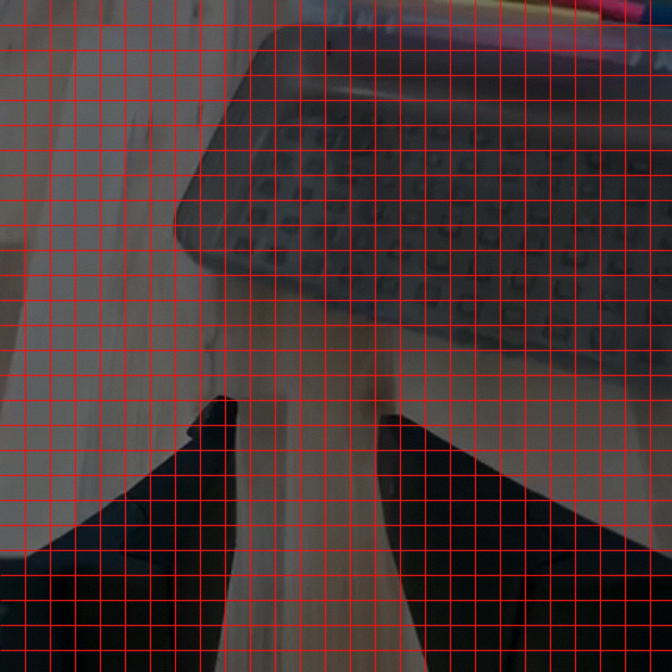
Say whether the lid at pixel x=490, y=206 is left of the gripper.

no

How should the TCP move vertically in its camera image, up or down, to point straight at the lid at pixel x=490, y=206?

up

